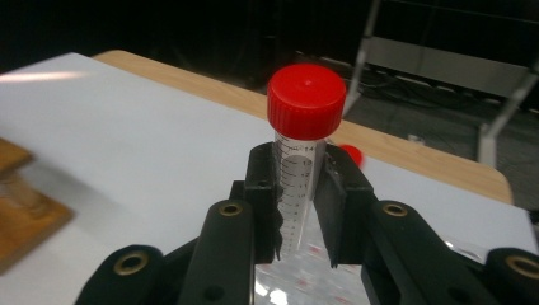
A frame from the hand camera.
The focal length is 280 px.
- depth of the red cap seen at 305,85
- ~61 millimeters
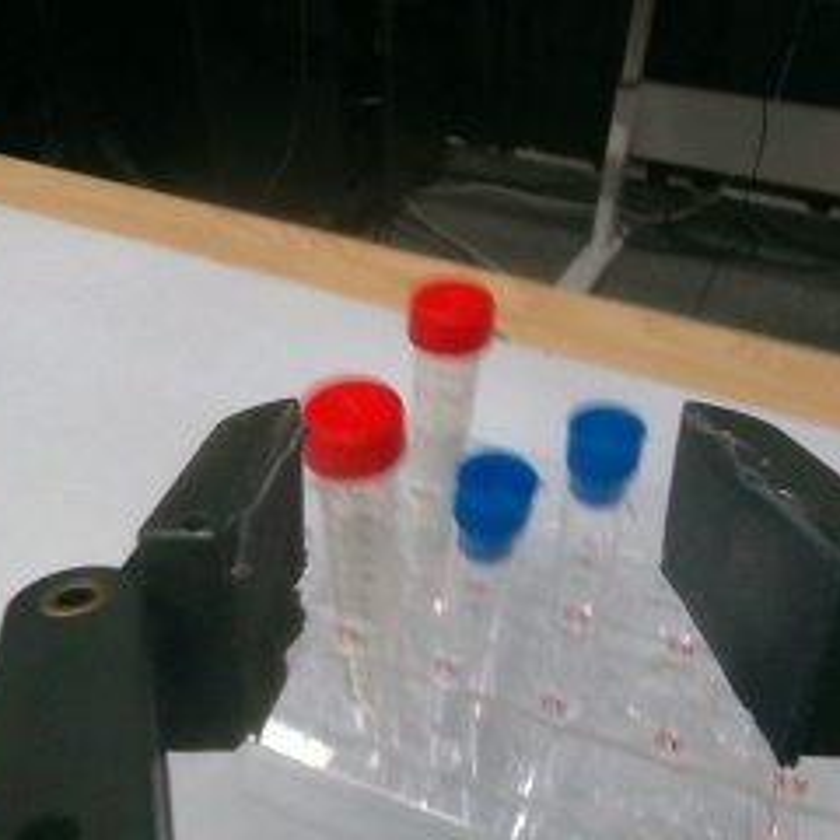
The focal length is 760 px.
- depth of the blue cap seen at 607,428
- ~160 millimeters
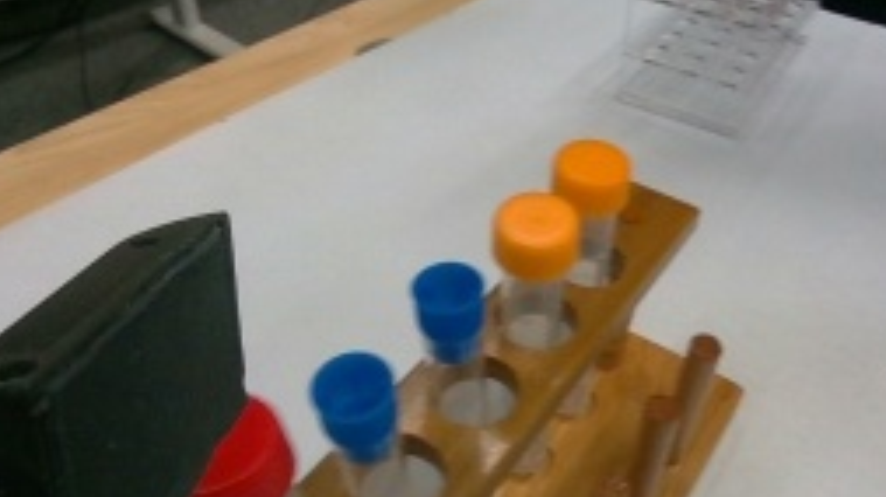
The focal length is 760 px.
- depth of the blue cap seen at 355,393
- ~146 millimeters
